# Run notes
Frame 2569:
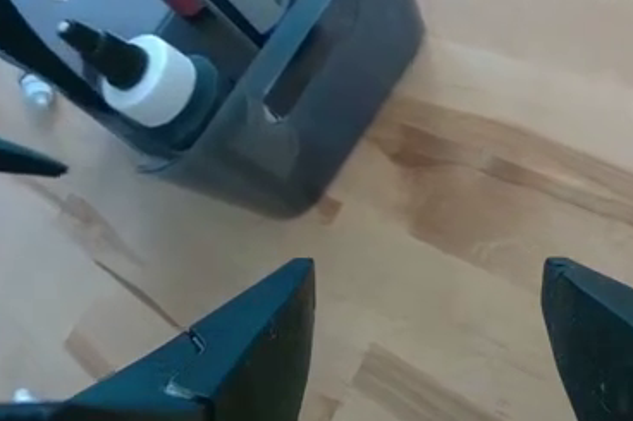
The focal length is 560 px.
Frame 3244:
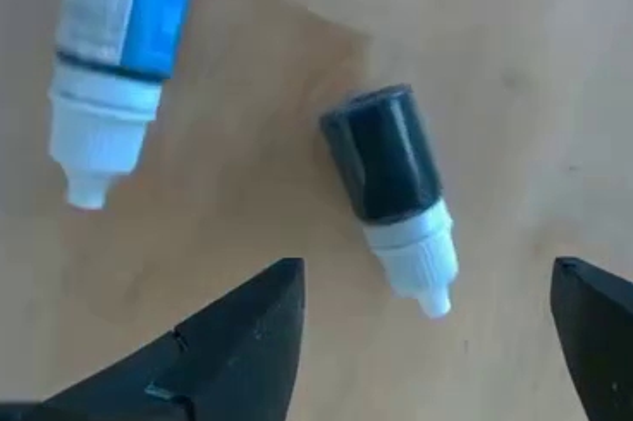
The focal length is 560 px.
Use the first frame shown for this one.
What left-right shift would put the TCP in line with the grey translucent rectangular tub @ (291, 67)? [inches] Left by 1.7 in
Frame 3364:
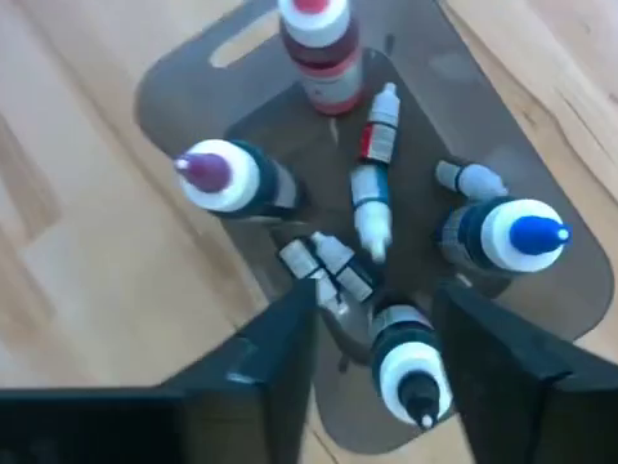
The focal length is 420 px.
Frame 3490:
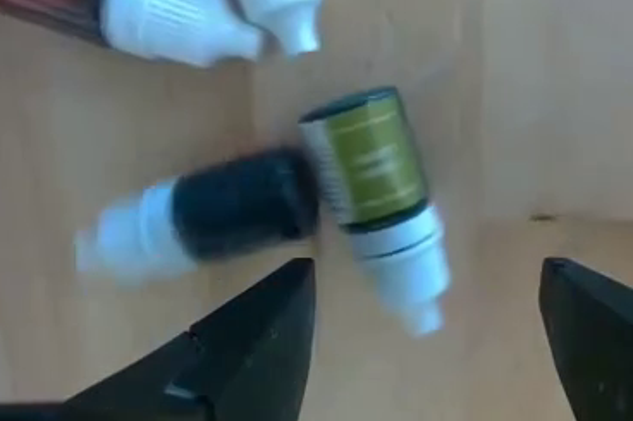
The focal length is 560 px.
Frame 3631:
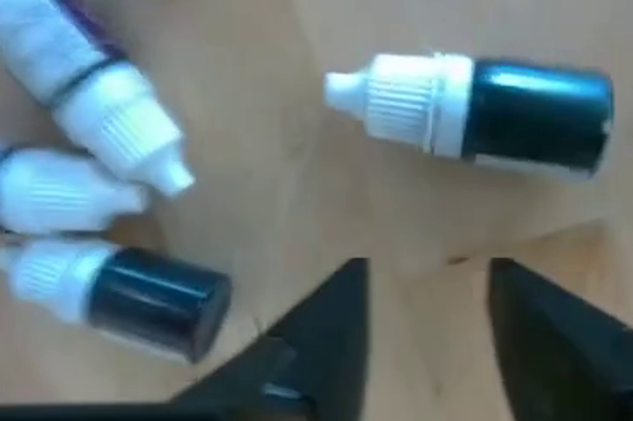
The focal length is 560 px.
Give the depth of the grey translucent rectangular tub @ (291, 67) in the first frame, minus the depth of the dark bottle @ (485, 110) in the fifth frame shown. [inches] 3.8 in
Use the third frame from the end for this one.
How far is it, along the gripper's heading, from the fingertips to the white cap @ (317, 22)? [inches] ~3.3 in
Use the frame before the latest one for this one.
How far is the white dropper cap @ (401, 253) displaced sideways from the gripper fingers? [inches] Left by 0.3 in
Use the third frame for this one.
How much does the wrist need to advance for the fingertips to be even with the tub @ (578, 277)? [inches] ~5.1 in
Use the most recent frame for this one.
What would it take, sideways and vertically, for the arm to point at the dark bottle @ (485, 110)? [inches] Right by 0.2 in / up by 1.4 in
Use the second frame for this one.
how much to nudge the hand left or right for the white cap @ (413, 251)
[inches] Left by 0.2 in
